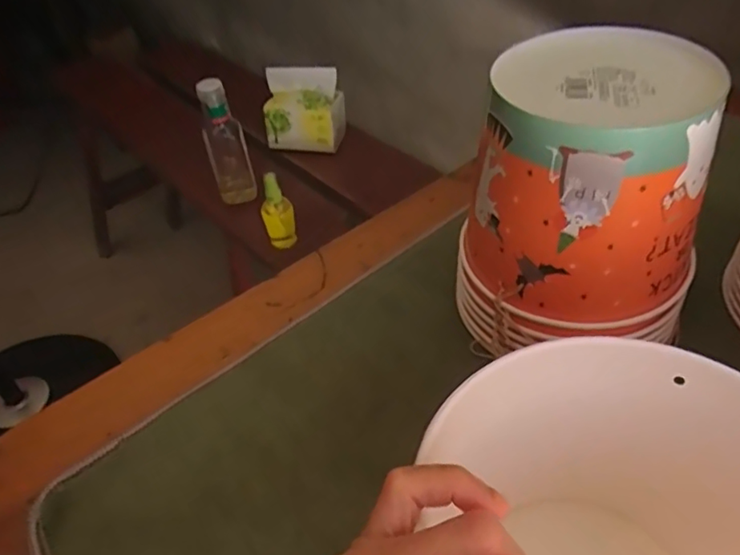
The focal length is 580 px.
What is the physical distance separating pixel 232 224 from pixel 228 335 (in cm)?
64.4

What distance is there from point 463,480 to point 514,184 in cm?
19.4

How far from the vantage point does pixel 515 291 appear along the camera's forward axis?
1.259 feet

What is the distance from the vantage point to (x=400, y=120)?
4.474ft

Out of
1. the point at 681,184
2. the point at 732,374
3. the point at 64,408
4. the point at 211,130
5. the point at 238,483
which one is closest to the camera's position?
the point at 732,374

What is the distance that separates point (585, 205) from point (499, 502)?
187 mm

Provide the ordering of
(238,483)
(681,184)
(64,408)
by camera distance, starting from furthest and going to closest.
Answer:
(64,408) → (238,483) → (681,184)

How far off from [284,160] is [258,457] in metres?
0.808

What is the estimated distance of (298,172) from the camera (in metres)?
1.154

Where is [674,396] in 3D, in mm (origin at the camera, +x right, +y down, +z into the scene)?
(142, 55, 269)

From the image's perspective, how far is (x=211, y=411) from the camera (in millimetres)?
414

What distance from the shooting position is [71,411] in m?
0.432

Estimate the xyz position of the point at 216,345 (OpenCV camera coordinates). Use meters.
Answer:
(-0.124, 0.055, 0.469)

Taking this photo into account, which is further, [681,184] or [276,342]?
[276,342]

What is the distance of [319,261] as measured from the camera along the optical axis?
537 mm

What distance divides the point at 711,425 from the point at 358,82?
129.0 cm

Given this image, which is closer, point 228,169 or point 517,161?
point 517,161

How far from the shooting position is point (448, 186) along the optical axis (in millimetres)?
612

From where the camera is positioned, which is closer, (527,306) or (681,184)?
(681,184)

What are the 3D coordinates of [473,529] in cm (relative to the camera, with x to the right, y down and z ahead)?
(3.5, 8.4, 19.3)

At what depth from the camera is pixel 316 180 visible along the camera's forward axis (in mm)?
1180

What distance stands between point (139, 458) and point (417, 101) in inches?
43.51

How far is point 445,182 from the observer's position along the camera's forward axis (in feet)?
2.016
